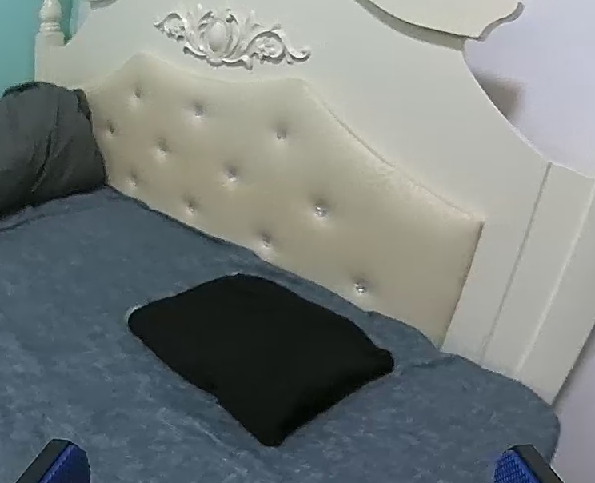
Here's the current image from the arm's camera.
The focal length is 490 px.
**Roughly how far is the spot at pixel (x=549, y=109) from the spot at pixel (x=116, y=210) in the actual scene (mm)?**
838 millimetres.

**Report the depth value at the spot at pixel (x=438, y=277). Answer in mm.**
685 millimetres.

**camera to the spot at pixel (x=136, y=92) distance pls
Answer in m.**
0.957 metres.

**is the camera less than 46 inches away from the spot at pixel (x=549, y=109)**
Yes.

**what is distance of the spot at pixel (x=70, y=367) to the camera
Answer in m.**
0.599 metres.

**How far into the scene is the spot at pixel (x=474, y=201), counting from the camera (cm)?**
63.5 centimetres.

